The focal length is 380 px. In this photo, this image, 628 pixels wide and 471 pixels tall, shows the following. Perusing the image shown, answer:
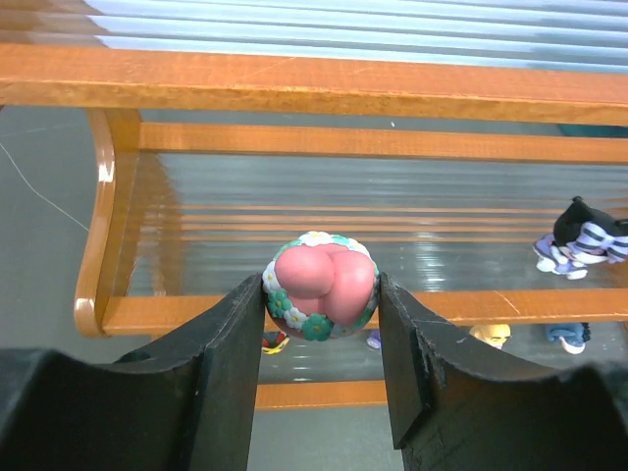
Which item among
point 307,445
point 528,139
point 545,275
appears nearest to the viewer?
point 545,275

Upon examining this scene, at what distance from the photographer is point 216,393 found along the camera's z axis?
0.08 m

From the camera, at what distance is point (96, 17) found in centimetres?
12.9

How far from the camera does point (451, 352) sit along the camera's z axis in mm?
77

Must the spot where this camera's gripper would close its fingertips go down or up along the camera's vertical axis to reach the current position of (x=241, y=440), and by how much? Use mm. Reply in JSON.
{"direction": "down", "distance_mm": 37}

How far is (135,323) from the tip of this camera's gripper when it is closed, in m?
0.12

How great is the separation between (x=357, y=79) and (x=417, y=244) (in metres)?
0.16

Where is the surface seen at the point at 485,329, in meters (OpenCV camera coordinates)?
(0.147, 0.082, 0.336)

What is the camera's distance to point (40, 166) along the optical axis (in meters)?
0.42

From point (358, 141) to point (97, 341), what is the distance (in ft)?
0.97

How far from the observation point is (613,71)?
0.14 meters

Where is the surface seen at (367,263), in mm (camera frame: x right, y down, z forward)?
(16, 9, 129)

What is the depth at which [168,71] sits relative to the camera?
0.11m

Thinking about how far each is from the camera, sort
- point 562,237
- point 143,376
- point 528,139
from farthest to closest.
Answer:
point 528,139
point 562,237
point 143,376

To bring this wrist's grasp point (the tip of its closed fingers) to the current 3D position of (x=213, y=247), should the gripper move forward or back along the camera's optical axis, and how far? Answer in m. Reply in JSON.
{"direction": "forward", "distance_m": 0.094}

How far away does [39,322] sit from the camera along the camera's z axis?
35.5 centimetres

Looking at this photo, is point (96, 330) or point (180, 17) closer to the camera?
point (180, 17)

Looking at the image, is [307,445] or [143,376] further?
[307,445]

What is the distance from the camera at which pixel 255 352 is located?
12.4 cm

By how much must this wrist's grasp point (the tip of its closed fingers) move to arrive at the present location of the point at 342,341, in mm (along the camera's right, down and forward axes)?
(22, 82, 216)

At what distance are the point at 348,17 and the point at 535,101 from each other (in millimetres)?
76

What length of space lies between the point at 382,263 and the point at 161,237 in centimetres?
14.4

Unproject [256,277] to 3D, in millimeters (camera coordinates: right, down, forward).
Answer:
(-23, 15, 144)

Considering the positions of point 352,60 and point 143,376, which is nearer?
point 143,376

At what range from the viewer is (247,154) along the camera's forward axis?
276 millimetres

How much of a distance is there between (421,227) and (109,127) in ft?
0.68

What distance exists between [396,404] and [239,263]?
0.15 m
